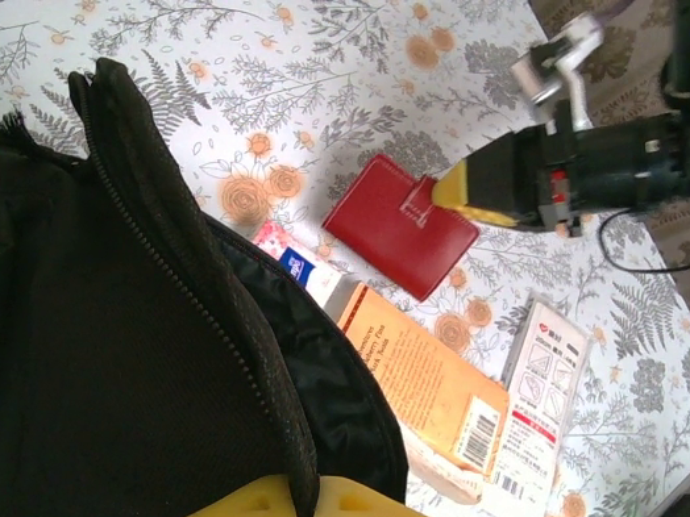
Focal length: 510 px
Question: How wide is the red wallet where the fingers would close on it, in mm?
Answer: roughly 104 millimeters

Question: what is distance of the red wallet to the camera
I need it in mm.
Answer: Approximately 409 millimeters.

